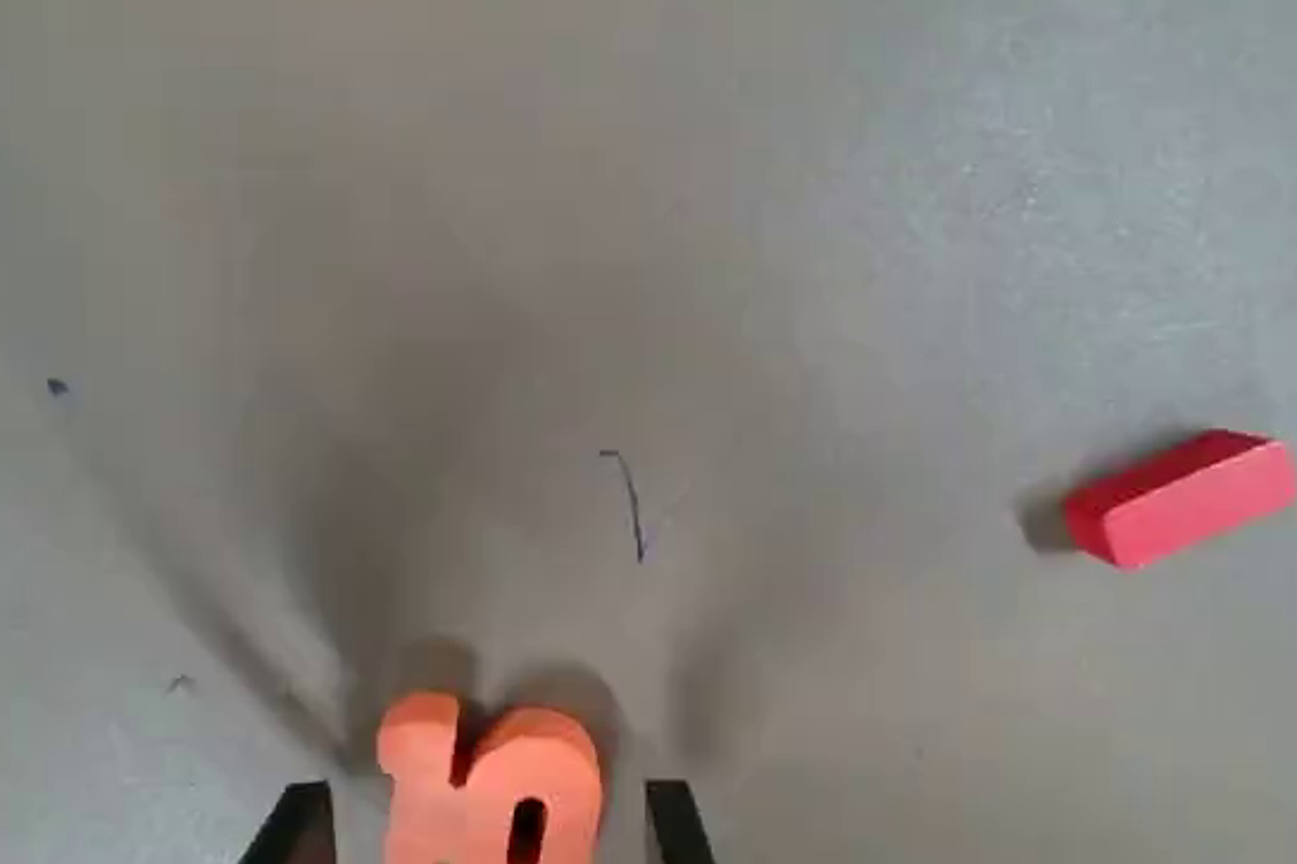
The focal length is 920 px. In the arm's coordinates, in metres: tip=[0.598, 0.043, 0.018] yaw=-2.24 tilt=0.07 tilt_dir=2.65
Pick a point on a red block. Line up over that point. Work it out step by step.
Red block: pixel (1217, 481)
Spot straight below the gripper: (495, 809)
Error right in the image ≈ 0.119 m
Error up in the image ≈ 0.056 m
Image right, in the arm's axes = (cos(yaw), sin(yaw)) = (cos(-2.24), sin(-2.24)) = (-0.620, -0.784)
Image up, in the arm's axes = (-sin(yaw), cos(yaw)) = (0.784, -0.620)
Move = error right × image right + error up × image up = 0.119 × (-0.620, -0.784) + 0.056 × (0.784, -0.620) = (-0.030, -0.128) m
New position = tip + move = (0.598, 0.043) + (-0.030, -0.128) = (0.568, -0.085) m
Length of the move = √((-0.030)² + (-0.128)²) = 0.131 m
Lined up to begin with (within 0.02 m)? 0.131 ≥ 0.02, so no
